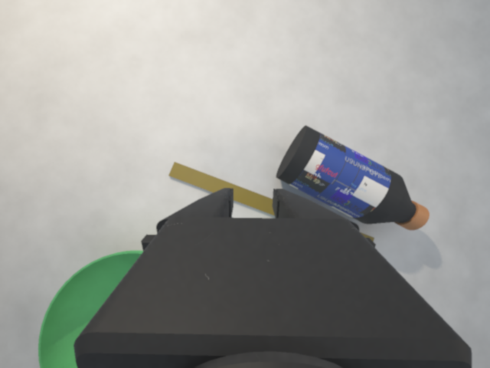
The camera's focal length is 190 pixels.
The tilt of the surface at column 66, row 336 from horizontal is 50°.
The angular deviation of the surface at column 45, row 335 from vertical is 6°.
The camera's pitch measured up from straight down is 7°.
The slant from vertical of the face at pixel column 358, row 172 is 88°.
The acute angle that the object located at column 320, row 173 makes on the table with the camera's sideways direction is 27°.
